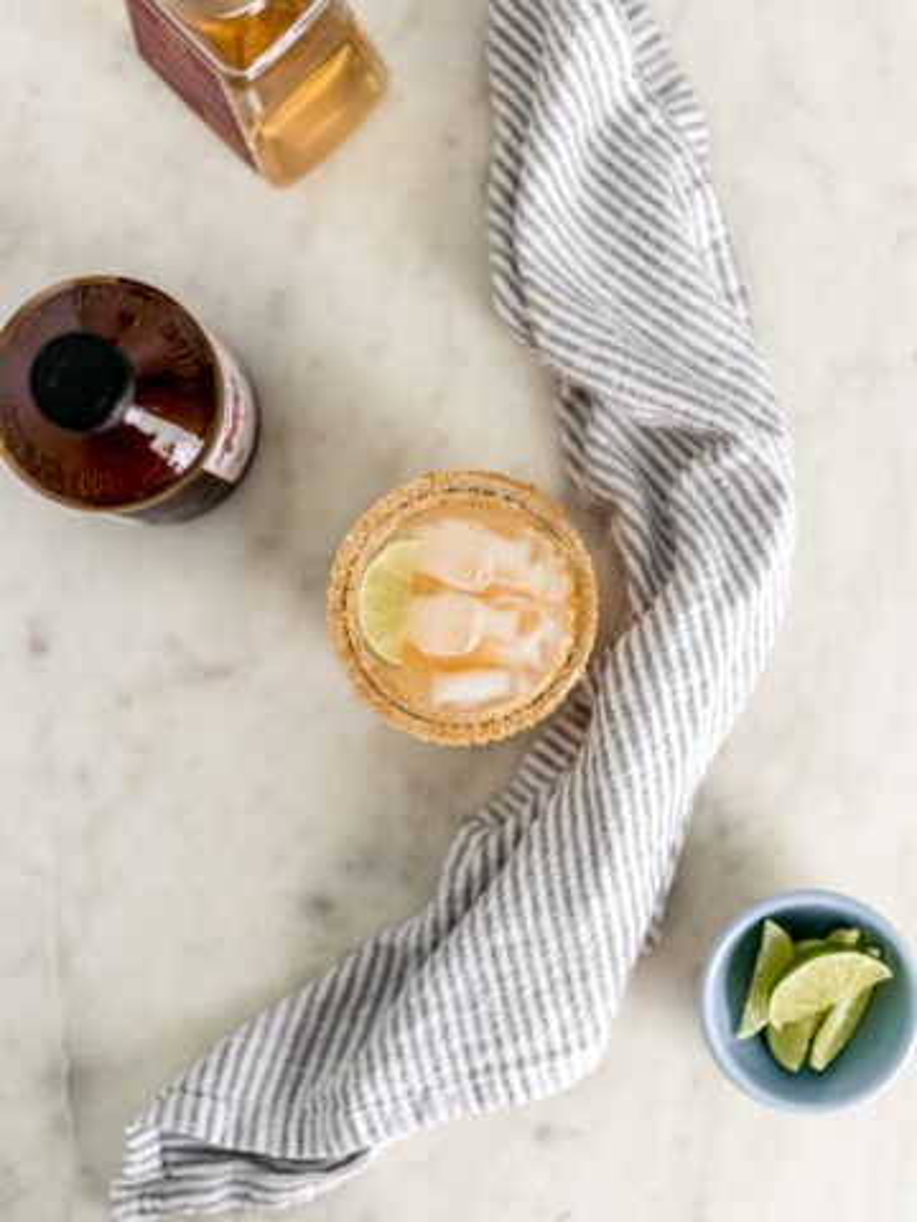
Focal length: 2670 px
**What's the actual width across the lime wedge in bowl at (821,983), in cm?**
2.0 cm

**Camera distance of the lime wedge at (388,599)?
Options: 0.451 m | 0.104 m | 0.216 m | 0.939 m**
0.939 m

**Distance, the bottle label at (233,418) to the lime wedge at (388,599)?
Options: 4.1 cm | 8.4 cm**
8.4 cm

